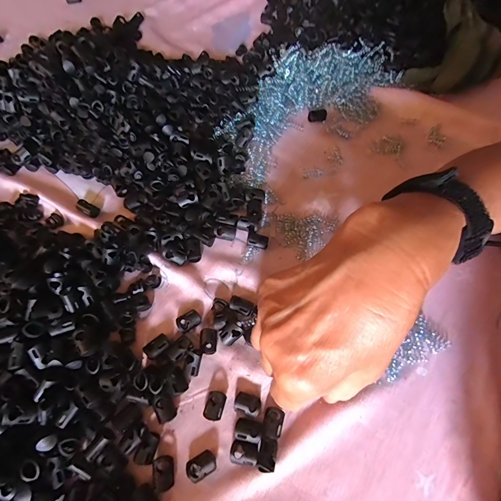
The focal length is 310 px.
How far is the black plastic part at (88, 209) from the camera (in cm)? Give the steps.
Endpoints: (76, 202), (99, 214)
Actual size ≈ 2.5 cm
Size in the image = √((99 - 76)² + (214 - 202)²) = 26 px
Distance = focal length · actual size / size in the image = 310 · 2.5 / 26 = 29.8 cm
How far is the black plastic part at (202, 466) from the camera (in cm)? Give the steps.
Endpoints: (186, 475), (215, 456)
Actual size ≈ 2.5 cm
Size in the image = √((215 - 186)² + (475 - 456)²) = 35 px
Distance = focal length · actual size / size in the image = 310 · 2.5 / 35 = 22.1 cm
